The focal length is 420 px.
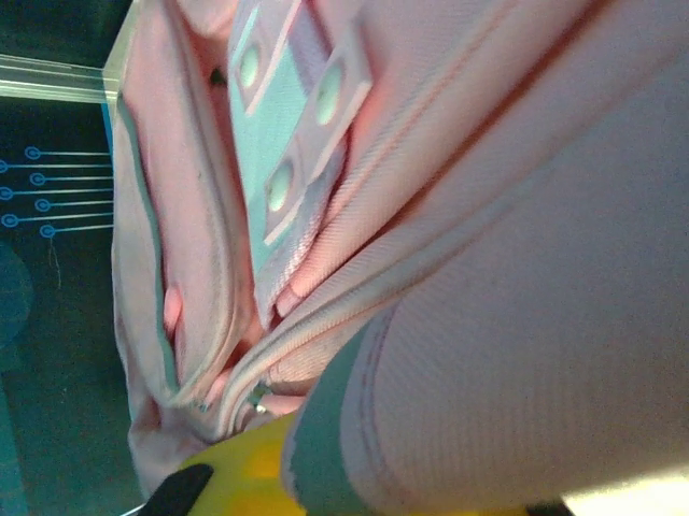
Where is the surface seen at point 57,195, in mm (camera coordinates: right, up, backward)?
(-414, 97, -599)

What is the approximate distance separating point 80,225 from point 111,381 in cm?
23.7

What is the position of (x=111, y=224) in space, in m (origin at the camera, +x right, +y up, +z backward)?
(-0.359, 0.058, -0.639)

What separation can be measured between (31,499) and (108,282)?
30.4 centimetres

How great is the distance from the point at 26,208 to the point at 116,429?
34.4 cm

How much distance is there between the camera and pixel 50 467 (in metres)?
0.575

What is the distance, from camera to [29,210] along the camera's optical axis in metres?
0.578

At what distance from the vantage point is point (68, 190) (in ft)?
1.993

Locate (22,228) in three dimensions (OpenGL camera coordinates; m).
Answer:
(-0.445, 0.047, -0.572)

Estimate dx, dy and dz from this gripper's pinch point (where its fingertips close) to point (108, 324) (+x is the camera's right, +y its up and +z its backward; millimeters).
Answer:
(-359, -59, -537)

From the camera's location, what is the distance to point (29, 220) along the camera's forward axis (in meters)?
0.577

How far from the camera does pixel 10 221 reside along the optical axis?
564 millimetres

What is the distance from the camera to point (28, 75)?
563mm

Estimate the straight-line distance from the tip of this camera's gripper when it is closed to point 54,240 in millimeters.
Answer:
655

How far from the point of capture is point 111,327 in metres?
0.632

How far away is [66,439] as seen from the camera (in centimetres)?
58.8

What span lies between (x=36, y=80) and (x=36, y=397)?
43.3cm

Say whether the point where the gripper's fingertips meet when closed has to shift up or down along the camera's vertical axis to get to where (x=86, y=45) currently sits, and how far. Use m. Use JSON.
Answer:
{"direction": "up", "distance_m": 0.324}

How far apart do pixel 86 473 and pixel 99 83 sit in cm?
56.9

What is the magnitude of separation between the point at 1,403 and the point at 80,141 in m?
0.378

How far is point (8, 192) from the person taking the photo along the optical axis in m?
0.565
